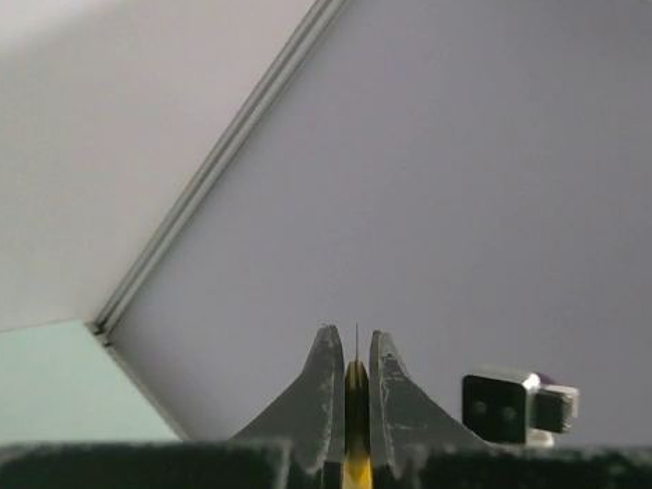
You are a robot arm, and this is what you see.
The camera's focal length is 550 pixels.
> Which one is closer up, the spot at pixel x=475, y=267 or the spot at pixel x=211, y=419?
spot at pixel x=475, y=267
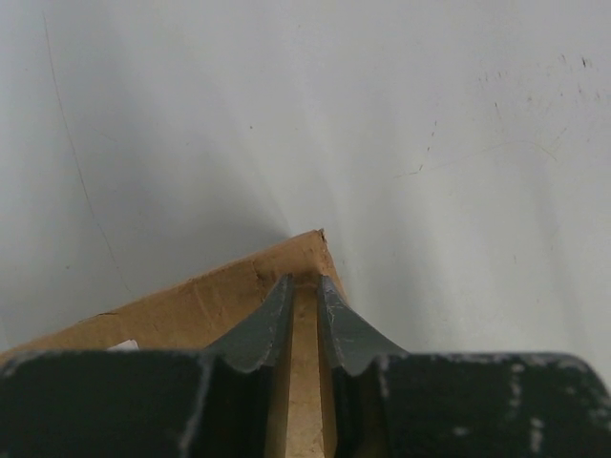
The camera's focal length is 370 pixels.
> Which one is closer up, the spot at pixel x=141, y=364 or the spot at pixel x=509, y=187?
spot at pixel x=141, y=364
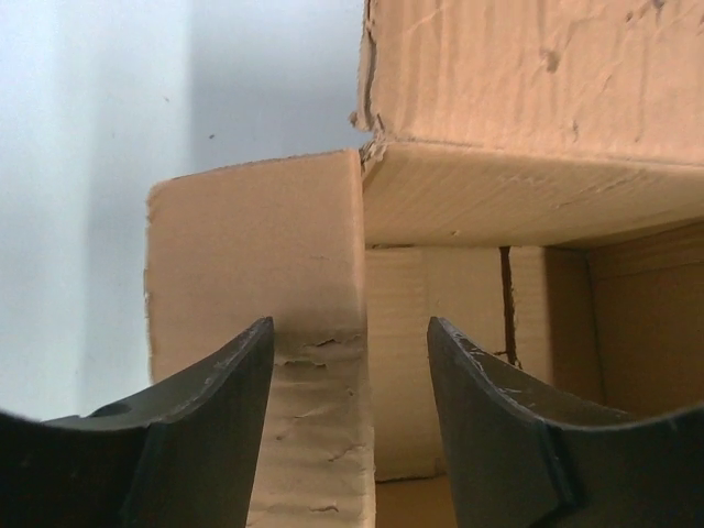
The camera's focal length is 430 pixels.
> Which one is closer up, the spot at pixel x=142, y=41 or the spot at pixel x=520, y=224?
spot at pixel x=520, y=224
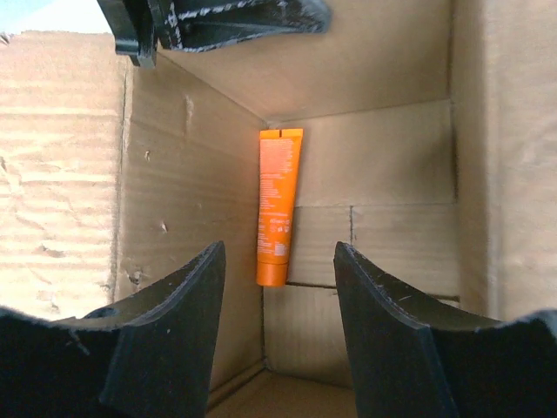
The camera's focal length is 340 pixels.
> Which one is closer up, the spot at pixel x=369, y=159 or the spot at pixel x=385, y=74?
spot at pixel x=385, y=74
